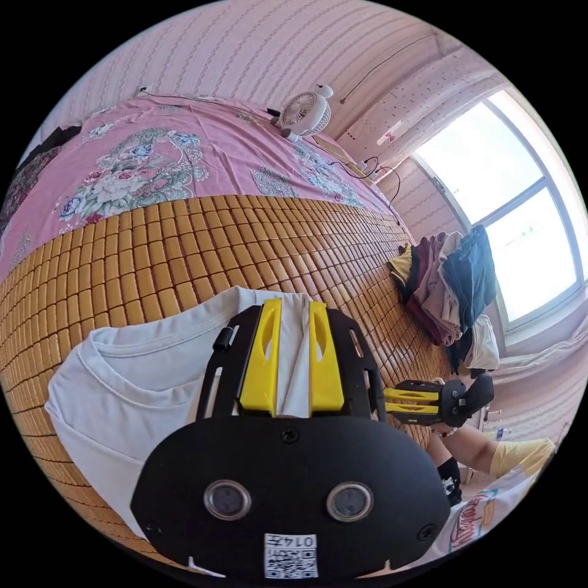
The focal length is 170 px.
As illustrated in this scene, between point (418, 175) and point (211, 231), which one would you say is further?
point (418, 175)

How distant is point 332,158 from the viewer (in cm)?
76.3

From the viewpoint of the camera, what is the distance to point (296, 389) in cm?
24.1

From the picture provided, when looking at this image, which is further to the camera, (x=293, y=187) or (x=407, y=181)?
(x=407, y=181)

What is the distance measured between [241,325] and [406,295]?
57.4 cm

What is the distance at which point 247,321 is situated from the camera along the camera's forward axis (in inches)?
3.85

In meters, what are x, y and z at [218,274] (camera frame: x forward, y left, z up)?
(0.245, 0.117, 0.039)

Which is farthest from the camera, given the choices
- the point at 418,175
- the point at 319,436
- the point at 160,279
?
the point at 418,175

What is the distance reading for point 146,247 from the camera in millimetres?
196

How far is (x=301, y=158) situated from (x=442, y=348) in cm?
105.2

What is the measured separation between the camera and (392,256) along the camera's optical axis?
0.612 meters

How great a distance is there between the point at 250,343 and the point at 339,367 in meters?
0.045

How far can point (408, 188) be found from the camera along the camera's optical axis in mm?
1197

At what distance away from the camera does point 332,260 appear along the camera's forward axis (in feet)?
1.294

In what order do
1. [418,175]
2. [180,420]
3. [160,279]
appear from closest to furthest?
[180,420], [160,279], [418,175]

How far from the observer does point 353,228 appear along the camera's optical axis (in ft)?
1.706

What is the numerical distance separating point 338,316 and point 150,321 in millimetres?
225

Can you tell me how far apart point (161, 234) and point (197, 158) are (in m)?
0.268

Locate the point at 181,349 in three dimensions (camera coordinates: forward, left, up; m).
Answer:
(0.179, 0.139, -0.060)

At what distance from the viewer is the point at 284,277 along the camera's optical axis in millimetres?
306

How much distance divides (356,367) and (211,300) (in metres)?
0.204

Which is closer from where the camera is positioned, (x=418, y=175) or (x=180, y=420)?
(x=180, y=420)

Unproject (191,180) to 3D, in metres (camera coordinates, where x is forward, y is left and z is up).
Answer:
(0.276, 0.222, 0.254)
